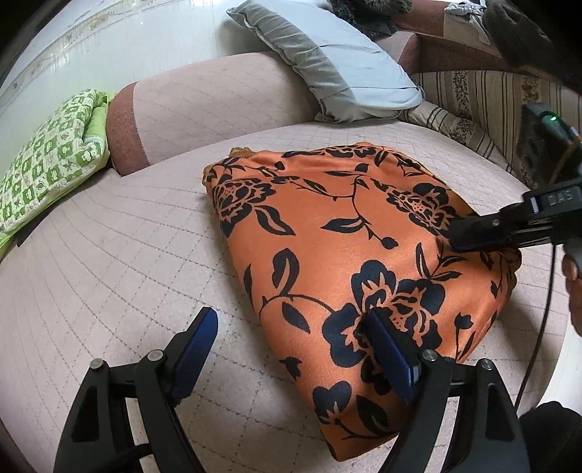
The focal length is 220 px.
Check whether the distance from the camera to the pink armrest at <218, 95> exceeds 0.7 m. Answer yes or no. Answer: No
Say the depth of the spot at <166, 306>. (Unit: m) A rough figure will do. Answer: Approximately 0.17 m
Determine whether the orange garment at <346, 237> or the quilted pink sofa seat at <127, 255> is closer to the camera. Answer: The orange garment
